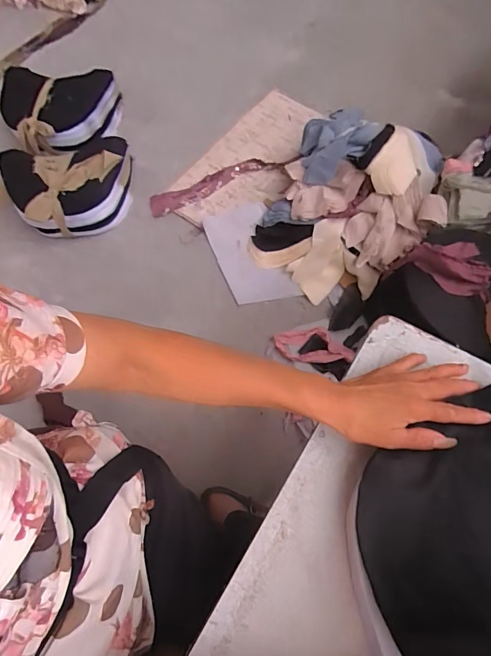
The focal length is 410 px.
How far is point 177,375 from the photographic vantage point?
1.243ft

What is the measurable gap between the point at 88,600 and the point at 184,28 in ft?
5.357

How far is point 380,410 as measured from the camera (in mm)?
377

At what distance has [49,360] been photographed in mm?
284

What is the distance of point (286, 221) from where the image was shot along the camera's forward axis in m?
0.998

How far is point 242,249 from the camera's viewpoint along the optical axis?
1030 mm

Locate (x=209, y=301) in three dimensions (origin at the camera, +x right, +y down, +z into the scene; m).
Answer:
(-0.087, -0.060, 0.977)

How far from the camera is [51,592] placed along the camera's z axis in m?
0.300

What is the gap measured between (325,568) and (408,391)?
0.182 m

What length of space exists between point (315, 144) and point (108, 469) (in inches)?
34.62

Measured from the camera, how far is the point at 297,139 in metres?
1.159

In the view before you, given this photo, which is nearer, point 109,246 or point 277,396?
point 277,396

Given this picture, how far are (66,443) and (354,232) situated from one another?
75.4 cm

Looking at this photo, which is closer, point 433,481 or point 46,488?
point 46,488

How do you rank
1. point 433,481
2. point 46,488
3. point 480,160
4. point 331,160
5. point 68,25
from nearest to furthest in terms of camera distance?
1. point 46,488
2. point 433,481
3. point 480,160
4. point 331,160
5. point 68,25

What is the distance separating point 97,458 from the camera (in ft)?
1.449

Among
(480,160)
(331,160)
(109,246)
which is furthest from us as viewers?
(109,246)

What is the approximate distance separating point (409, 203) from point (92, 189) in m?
0.698

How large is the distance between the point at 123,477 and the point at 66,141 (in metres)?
0.926

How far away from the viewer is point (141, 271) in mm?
1024

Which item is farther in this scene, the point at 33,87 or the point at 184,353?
the point at 33,87

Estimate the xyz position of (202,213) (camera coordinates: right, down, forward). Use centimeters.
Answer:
(-11.1, -28.6, 106.3)

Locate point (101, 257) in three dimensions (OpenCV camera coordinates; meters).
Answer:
(-0.362, -0.173, 1.036)
